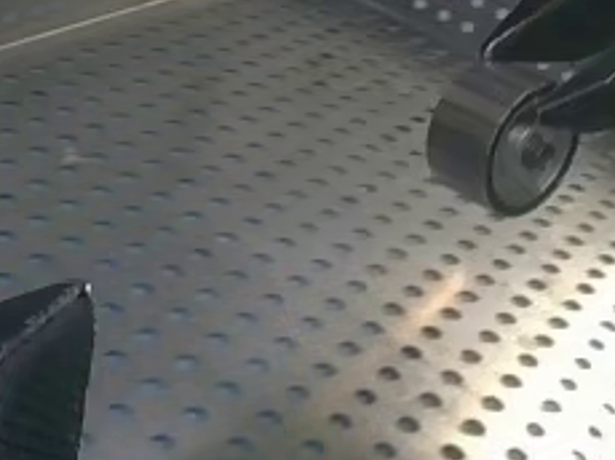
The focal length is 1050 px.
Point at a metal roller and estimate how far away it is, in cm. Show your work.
Location: (498, 153)
Edge pixels: (470, 195), (534, 78)
Apparent size = √((534 - 470)² + (195 - 78)²) = 133 px
Physical size ≈ 3.1 cm
Depth = focal length × physical size / apparent size = 1050 × 3.1 / 133 = 24.5 cm
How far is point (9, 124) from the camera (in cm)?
36.9
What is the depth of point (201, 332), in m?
0.31
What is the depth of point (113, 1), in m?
0.47
